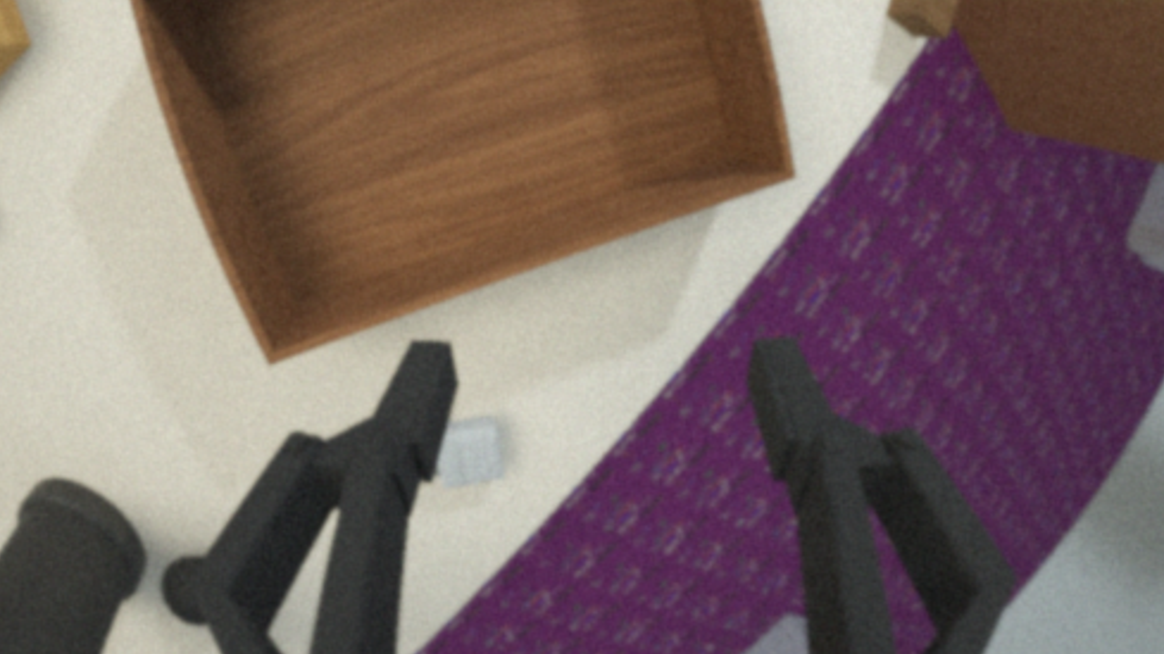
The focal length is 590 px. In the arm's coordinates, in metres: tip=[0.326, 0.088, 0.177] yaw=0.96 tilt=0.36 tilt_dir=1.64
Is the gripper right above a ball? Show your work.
Ball: pixel (179, 590)
Spot straight below the gripper: (509, 222)
Error right in the picture ≈ -0.203 m
Error up in the picture ≈ -0.172 m
Picture right, in the arm's axes = (cos(yaw), sin(yaw)) = (cos(0.96), sin(0.96)) = (0.574, 0.819)
Picture up, in the arm's axes = (-sin(yaw), cos(yaw)) = (-0.819, 0.574)
Move = error right · picture right + error up · picture up = -0.203 · (0.574, 0.819) + (-0.172) · (-0.819, 0.574) = (0.024, -0.265) m
Goal = tip + move = (0.326, 0.088) + (0.024, -0.265) = (0.350, -0.177) m
Length of the move = √(0.024² + (-0.265)²) = 0.266 m
Lined up (within 0.02 m)? 0.266 ≥ 0.02, so no
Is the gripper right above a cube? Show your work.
Cube: pixel (922, 5)
Spot straight below the gripper: (509, 222)
Error right in the picture ≈ 0.214 m
Error up in the picture ≈ 0.112 m
Picture right, in the arm's axes = (cos(yaw), sin(yaw)) = (cos(0.96), sin(0.96)) = (0.574, 0.819)
Picture up, in the arm's axes = (-sin(yaw), cos(yaw)) = (-0.819, 0.574)
Move = error right · picture right + error up · picture up = 0.214 · (0.574, 0.819) + 0.112 · (-0.819, 0.574) = (0.031, 0.240) m
Goal = tip + move = (0.326, 0.088) + (0.031, 0.240) = (0.357, 0.328) m
Length of the move = √(0.031² + 0.240²) = 0.242 m
Lined up (within 0.02 m)? 0.242 ≥ 0.02, so no
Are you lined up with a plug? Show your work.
Plug: pixel (470, 453)
Spot straight below the gripper: (509, 222)
Error right in the picture ≈ -0.029 m
Error up in the picture ≈ -0.109 m
Picture right, in the arm's axes = (cos(yaw), sin(yaw)) = (cos(0.96), sin(0.96)) = (0.574, 0.819)
Picture up, in the arm's axes = (-sin(yaw), cos(yaw)) = (-0.819, 0.574)
Move = error right · picture right + error up · picture up = -0.029 · (0.574, 0.819) + (-0.109) · (-0.819, 0.574) = (0.073, -0.086) m
Goal = tip + move = (0.326, 0.088) + (0.073, -0.086) = (0.399, 0.002) m
Length of the move = √(0.073² + (-0.086)²) = 0.113 m
Lined up (within 0.02 m)? 0.113 ≥ 0.02, so no
